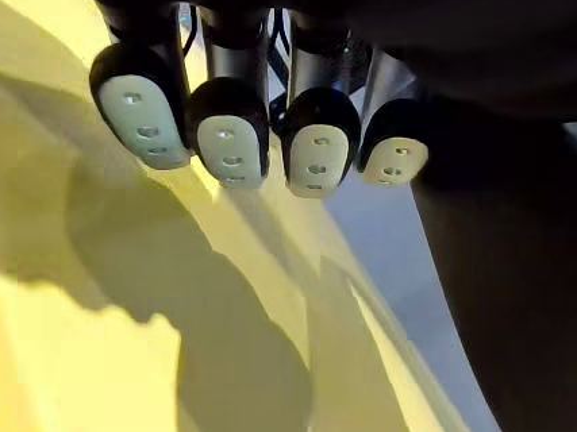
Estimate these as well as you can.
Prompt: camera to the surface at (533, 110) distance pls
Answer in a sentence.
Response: The estimated depth of the surface at (533, 110) from the camera is 72 mm.

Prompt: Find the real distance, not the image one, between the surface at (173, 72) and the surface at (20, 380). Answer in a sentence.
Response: The actual distance between the surface at (173, 72) and the surface at (20, 380) is close to 75 mm.

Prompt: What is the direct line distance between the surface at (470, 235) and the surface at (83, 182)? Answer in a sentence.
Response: Going straight from the surface at (470, 235) to the surface at (83, 182) covers 117 mm.

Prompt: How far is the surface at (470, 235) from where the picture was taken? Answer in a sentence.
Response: The image puts the surface at (470, 235) at a depth of 95 mm.

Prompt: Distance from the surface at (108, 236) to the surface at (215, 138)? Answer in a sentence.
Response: The surface at (108, 236) lies at a distance from the surface at (215, 138) of about 53 mm.

